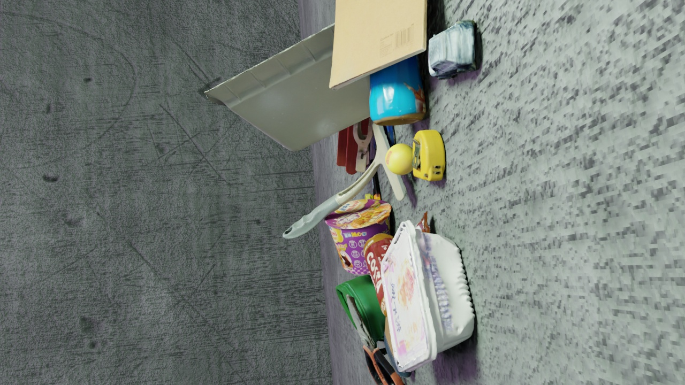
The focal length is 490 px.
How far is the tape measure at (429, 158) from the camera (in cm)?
54.2
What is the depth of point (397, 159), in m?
0.608
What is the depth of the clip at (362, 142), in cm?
87.9
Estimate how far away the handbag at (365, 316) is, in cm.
87.0
